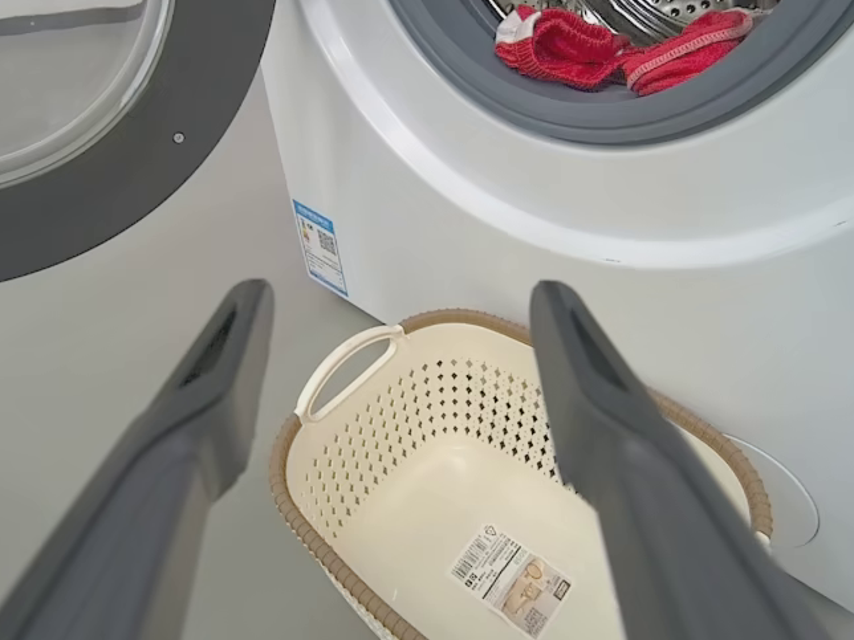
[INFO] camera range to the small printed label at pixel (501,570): 50.9 cm.
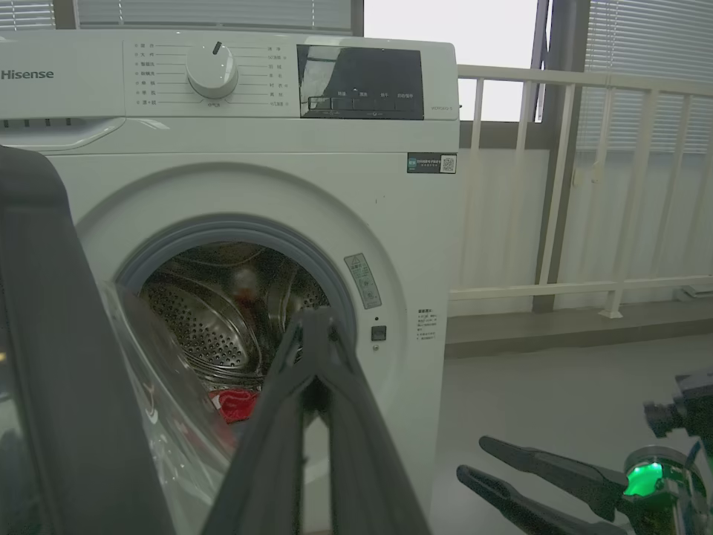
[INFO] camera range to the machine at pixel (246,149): 41.9 cm.
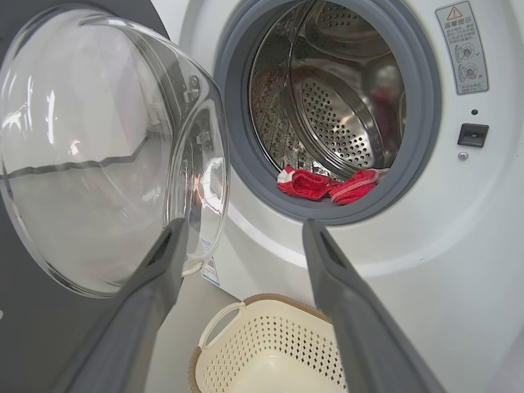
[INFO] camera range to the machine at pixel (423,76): 27.7 cm.
